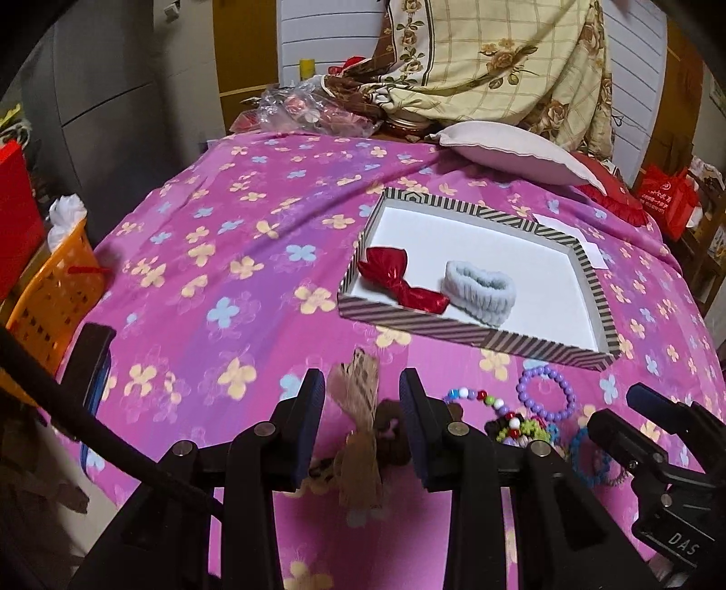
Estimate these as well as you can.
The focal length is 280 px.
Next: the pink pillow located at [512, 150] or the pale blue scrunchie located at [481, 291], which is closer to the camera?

That would be the pale blue scrunchie.

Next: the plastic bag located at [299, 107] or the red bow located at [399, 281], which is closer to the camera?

That would be the red bow.

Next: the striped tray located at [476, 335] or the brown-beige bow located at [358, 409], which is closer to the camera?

That would be the brown-beige bow.

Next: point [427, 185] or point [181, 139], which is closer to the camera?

That would be point [427, 185].

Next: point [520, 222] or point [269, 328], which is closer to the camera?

That would be point [269, 328].

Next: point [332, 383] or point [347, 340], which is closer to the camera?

That would be point [332, 383].

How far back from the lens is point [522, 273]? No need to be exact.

34 centimetres from the camera.

